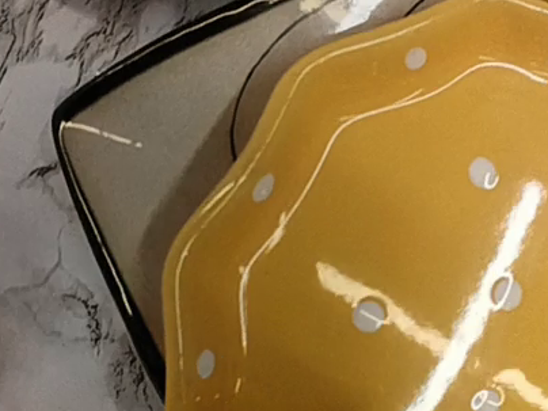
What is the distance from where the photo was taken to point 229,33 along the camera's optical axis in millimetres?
112

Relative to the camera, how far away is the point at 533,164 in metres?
0.108

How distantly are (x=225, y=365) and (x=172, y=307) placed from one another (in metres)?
0.021

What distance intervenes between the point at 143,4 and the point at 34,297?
101 millimetres

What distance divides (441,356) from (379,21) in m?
0.088

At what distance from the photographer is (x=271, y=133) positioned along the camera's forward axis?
9.5 cm

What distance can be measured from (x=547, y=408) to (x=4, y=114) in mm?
192

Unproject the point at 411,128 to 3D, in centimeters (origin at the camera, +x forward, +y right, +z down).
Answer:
(10.7, 3.3, -1.9)

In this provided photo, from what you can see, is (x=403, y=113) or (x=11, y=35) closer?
(x=403, y=113)

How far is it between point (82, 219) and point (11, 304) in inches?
2.11

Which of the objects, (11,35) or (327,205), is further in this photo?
(11,35)

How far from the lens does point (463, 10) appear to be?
9.7cm

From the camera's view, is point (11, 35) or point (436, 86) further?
point (11, 35)

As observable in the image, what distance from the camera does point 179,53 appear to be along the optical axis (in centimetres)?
11.2

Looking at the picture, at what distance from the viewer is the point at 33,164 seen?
5.31 inches

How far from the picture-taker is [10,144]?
0.135 meters

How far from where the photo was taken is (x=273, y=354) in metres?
0.105

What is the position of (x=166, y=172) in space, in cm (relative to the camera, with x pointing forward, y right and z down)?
(11.7, -2.8, -0.9)

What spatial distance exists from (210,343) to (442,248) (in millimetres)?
60

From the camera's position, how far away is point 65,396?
5.29 inches

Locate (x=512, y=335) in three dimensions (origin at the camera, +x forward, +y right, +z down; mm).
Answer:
(106, 63, 33)
